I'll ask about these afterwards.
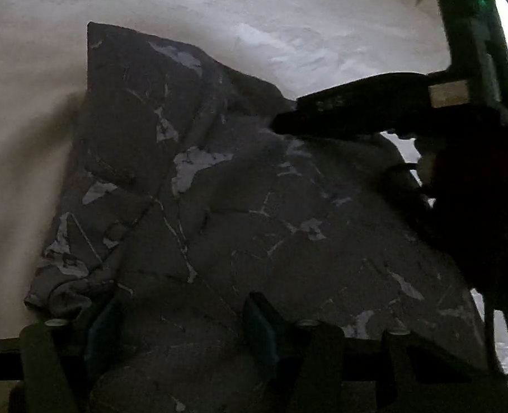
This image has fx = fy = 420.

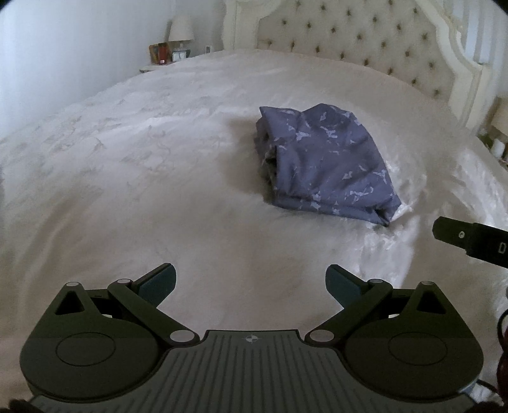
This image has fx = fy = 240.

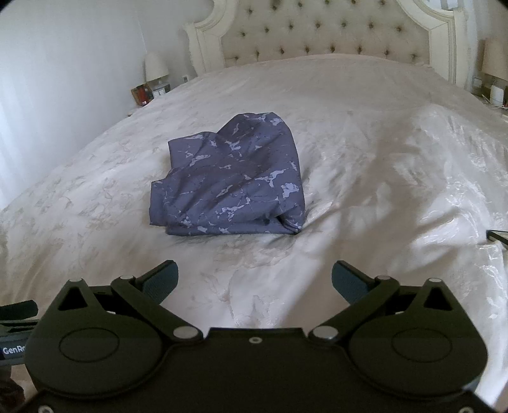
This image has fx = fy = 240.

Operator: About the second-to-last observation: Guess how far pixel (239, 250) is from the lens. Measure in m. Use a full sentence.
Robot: The range from the camera to pixel (239, 250) is 0.27 meters.
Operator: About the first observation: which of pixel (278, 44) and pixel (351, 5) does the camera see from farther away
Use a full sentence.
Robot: As for pixel (278, 44) and pixel (351, 5), the farther away is pixel (351, 5).
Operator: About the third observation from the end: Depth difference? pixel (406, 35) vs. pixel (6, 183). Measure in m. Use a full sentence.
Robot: From the camera, pixel (406, 35) is more distant than pixel (6, 183) by 0.84 meters.
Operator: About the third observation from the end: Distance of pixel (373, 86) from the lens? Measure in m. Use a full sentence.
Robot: The estimated depth of pixel (373, 86) from the camera is 0.22 meters.
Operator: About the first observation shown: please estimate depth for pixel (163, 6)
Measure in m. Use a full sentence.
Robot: The scene depth at pixel (163, 6) is 0.49 meters.
